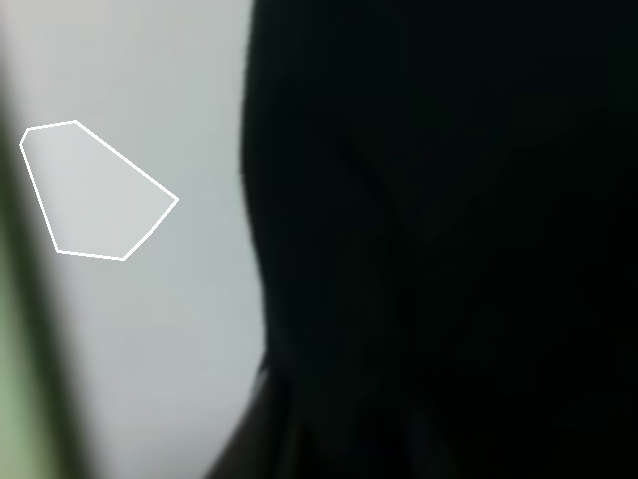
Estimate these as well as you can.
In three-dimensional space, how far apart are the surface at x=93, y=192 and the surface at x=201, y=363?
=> 1.6 inches
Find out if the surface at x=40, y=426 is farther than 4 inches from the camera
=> yes
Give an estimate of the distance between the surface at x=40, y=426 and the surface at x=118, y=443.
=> 0.6 inches
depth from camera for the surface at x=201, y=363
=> 7.4 inches
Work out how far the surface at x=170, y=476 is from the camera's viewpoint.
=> 7.5 inches
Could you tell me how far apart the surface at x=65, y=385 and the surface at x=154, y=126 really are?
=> 2.1 inches
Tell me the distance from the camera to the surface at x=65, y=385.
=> 7.3 inches
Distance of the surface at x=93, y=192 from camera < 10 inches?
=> yes
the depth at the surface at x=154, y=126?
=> 7.2 inches
